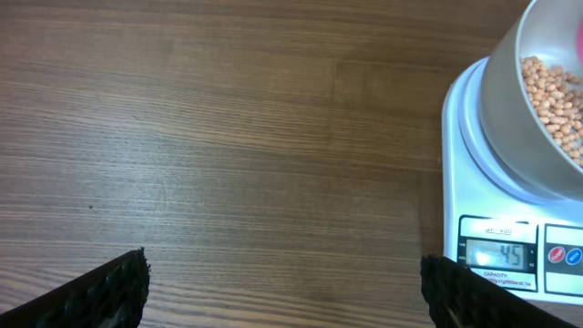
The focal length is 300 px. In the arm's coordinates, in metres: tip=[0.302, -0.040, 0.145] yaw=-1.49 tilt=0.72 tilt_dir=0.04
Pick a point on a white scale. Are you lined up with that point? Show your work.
White scale: pixel (513, 227)
Where the gripper would land if lowered vertically: (283, 254)
Error right in the image: about 0.185 m
Error up in the image: about 0.023 m
Image right, in the arm's axes = (cos(yaw), sin(yaw)) = (cos(-1.49), sin(-1.49)) = (0.081, -0.997)
Image up, in the arm's axes = (-sin(yaw), cos(yaw)) = (0.997, 0.081)
Move = error right * image right + error up * image up = 0.185 * (0.081, -0.997) + 0.023 * (0.997, 0.081) = (0.038, -0.183) m
Target = tip + move = (0.302, -0.040) + (0.038, -0.183) = (0.340, -0.223) m
Length of the move = sqrt(0.038^2 + (-0.183)^2) = 0.187 m
Lined up (within 0.02 m)? 0.187 >= 0.02, so no
